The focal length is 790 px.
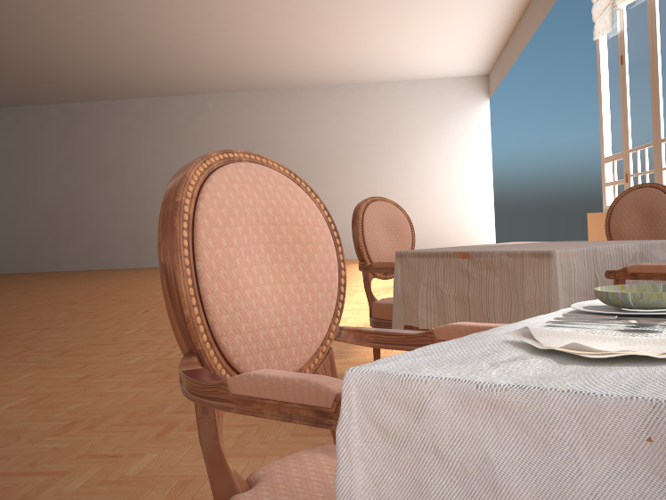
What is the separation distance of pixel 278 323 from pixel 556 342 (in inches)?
24.9

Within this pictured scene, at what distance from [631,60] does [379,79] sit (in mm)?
11470

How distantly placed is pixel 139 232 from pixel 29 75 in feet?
15.4

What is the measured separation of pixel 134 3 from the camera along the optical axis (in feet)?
35.5

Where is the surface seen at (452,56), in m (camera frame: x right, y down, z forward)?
(2.35, -3.80, 15.52)

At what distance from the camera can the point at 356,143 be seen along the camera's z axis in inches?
710

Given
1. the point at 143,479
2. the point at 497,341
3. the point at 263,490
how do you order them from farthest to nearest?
the point at 143,479, the point at 263,490, the point at 497,341

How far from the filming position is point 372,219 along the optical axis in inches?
151

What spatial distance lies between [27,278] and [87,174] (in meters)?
3.57

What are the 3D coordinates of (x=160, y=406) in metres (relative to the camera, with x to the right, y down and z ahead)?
(-0.79, 0.72, 3.63)

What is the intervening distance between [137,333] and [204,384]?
552 cm

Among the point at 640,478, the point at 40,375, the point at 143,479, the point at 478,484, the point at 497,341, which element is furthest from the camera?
the point at 40,375

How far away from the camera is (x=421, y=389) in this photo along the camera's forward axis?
24.1 inches

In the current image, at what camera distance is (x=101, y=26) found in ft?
39.1

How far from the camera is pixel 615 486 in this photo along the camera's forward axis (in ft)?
1.71

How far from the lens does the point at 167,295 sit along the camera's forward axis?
1.14m

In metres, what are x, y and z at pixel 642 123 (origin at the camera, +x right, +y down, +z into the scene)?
(2.44, -1.00, 6.28)

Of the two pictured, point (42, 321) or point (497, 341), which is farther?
point (42, 321)

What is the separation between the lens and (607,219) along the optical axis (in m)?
3.93

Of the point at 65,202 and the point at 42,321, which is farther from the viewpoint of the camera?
the point at 65,202

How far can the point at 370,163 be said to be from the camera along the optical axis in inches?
709

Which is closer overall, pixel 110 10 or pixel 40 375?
pixel 40 375

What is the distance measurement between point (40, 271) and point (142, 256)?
257 centimetres
